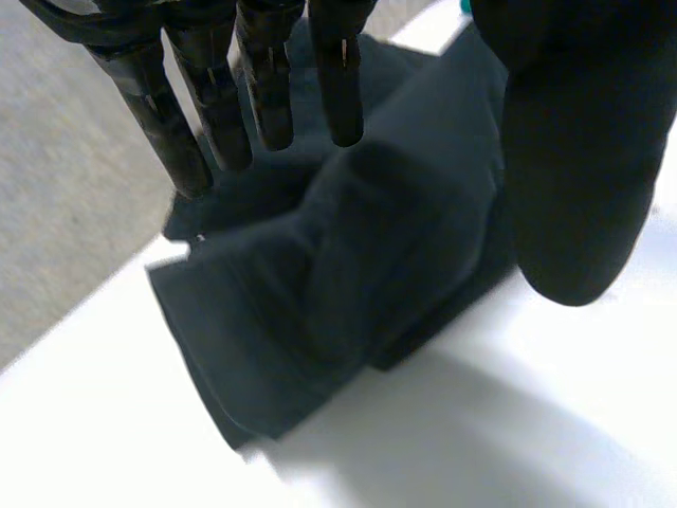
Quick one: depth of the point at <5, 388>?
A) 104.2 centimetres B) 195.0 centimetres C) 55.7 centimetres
C
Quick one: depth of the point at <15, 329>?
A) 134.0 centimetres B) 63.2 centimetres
B
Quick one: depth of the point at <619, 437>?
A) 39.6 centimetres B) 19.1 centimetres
B
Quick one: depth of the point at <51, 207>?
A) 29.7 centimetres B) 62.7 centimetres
B
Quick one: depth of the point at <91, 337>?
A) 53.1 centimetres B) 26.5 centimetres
A
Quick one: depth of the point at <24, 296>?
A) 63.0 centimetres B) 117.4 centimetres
A
